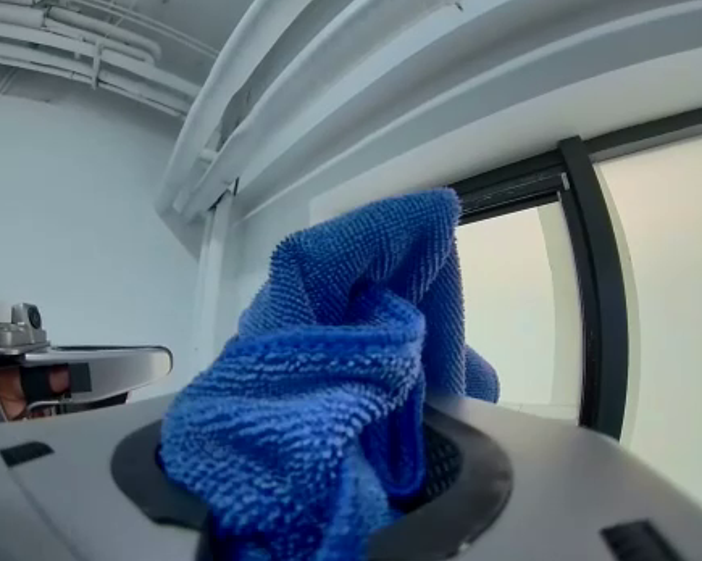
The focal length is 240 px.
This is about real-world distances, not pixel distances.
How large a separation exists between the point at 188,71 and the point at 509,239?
2.396 meters

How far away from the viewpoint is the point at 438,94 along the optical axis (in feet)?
2.024

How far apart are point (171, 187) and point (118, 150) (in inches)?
29.95

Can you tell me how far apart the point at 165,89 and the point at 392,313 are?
7.116ft

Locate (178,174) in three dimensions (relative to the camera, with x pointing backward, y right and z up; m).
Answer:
(-0.989, -0.877, 0.542)

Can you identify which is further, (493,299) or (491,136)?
(493,299)

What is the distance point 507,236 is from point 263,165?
1.143m

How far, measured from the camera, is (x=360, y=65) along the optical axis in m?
0.540

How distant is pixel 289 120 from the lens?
725 mm

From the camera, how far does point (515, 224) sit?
79.1 centimetres

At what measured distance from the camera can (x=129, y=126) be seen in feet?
3.866

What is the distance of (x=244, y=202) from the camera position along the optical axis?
54.97 inches

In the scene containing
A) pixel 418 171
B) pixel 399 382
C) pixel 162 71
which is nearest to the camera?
pixel 399 382

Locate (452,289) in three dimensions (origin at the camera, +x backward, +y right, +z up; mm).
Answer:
(-92, 39, -4)

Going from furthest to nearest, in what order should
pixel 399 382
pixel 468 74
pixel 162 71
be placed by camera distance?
1. pixel 162 71
2. pixel 468 74
3. pixel 399 382

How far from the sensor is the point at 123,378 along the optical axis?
0.375 ft

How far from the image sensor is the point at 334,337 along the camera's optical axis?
6.7 centimetres

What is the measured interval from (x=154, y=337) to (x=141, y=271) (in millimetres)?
461

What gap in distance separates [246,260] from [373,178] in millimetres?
954

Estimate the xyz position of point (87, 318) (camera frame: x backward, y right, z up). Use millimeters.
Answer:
(-980, -1581, -283)

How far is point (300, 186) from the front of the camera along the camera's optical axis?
42.08 inches

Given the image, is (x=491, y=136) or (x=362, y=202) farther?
(x=362, y=202)

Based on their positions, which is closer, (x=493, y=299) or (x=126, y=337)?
(x=493, y=299)
